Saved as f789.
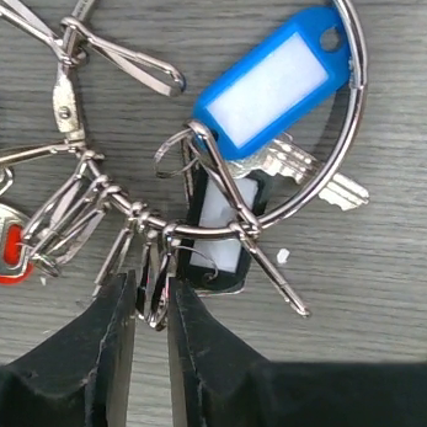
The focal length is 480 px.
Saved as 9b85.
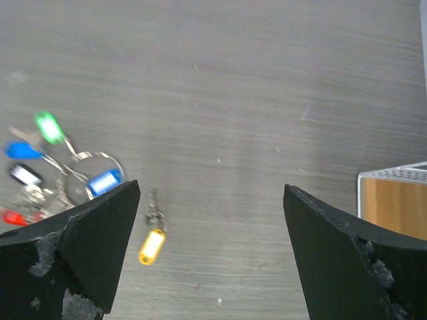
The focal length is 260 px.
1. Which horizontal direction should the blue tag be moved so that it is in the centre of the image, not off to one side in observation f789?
Left
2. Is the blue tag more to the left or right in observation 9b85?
Left
